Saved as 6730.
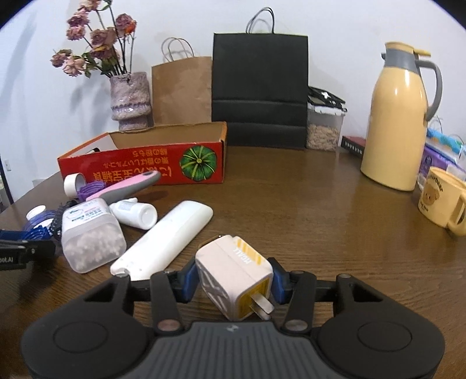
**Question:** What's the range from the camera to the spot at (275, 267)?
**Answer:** approximately 11.5 centimetres

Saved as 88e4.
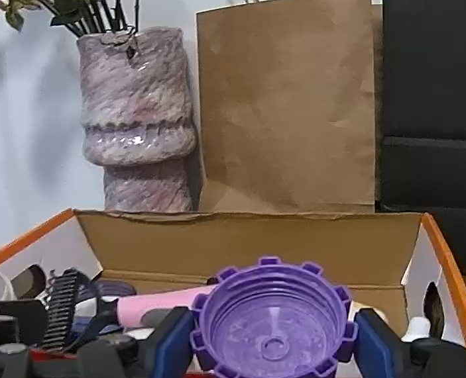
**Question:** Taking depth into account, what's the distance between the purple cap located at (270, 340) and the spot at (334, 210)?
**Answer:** approximately 36.5 centimetres

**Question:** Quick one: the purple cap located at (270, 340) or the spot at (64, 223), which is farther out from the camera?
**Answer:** the spot at (64, 223)

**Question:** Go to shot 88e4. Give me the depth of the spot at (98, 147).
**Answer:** approximately 53.2 centimetres

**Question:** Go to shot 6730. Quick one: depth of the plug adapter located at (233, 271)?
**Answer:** approximately 11.1 centimetres

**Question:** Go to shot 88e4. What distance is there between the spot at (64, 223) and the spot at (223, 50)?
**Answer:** approximately 25.7 centimetres

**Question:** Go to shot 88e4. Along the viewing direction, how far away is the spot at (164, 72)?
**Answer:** approximately 52.2 centimetres

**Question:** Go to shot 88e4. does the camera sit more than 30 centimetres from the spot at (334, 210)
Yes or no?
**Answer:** yes

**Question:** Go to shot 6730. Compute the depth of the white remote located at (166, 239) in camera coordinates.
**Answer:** approximately 20.3 centimetres

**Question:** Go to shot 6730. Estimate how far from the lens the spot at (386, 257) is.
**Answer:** approximately 19.6 centimetres

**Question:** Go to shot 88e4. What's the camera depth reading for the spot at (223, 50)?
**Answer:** approximately 54.0 centimetres

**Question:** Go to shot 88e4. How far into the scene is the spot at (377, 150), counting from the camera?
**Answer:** approximately 48.9 centimetres

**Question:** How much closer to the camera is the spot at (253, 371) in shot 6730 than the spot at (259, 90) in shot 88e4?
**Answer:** 47.9 centimetres

